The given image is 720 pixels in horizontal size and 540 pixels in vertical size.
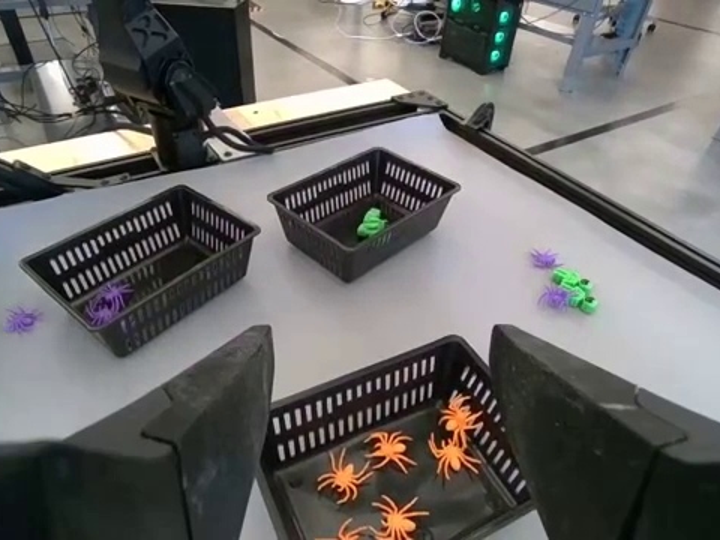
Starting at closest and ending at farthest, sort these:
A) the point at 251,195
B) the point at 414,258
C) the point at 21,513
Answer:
the point at 21,513 → the point at 414,258 → the point at 251,195

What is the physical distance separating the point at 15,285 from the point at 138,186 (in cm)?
17.2

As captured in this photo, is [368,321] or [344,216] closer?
[368,321]

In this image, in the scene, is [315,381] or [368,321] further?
[368,321]

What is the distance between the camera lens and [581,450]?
2.96 inches

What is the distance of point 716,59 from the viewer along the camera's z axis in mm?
3841

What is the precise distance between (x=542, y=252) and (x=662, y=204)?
2131 mm

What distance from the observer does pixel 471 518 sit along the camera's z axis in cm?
29.1

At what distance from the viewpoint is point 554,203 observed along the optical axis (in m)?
0.560

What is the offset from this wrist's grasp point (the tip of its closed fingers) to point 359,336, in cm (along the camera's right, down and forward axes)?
(-0.6, 3.7, 28.7)

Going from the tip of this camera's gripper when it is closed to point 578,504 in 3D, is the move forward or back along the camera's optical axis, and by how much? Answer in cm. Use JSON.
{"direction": "back", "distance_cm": 3.3}

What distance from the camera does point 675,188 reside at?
236.2cm

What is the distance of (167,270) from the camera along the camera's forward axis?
17.28 inches

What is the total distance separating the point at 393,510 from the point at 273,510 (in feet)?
0.273

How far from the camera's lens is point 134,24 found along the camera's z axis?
43.7 centimetres

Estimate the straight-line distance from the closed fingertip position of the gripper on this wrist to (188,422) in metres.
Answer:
0.056

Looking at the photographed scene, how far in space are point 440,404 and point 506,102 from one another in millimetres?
3047

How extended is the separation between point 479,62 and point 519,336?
3731mm

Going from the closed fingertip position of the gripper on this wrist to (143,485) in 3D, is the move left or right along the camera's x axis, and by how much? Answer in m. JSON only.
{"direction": "left", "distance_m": 0.026}

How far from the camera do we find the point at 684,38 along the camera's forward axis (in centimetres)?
424.9

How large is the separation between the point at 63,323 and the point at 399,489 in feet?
0.975

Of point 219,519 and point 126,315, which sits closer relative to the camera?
point 219,519

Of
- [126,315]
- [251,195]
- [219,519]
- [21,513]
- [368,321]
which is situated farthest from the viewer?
[251,195]

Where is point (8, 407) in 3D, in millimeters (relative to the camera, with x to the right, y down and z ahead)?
(-247, 97, 326)

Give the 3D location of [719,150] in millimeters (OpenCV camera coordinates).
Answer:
(1944, -647, 2690)

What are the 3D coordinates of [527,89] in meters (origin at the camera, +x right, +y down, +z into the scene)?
(1.100, -1.194, 3.224)

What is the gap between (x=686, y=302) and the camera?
44.6 cm
